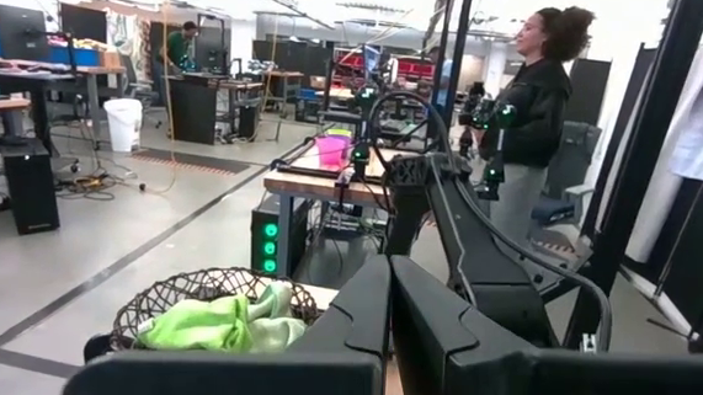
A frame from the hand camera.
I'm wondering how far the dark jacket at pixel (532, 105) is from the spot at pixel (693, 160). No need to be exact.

1.9 meters.

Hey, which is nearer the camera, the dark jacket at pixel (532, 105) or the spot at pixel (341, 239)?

The dark jacket at pixel (532, 105).

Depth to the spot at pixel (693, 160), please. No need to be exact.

2.8 meters.

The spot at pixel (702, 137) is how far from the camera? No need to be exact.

2.8 meters.

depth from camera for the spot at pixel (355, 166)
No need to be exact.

2.0 meters.

